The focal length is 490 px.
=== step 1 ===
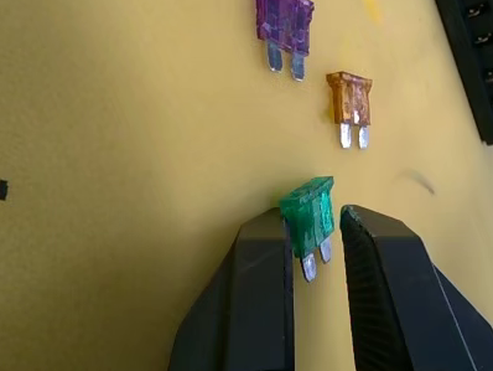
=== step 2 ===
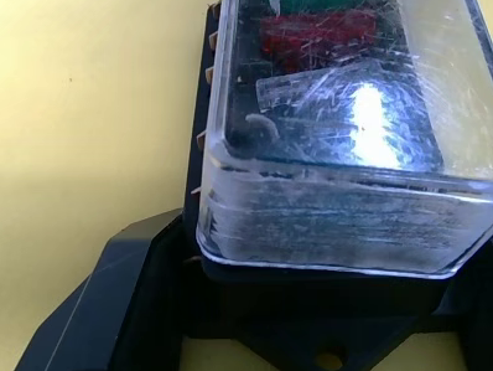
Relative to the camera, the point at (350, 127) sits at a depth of 6.2 cm.
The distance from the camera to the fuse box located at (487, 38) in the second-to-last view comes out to 22.4 cm.
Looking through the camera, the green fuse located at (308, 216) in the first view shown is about 9.8 cm away.
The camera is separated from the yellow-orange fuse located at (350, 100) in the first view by 13.3 cm.
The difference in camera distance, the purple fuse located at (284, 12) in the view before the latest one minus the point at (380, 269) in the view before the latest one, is 4.0 cm.
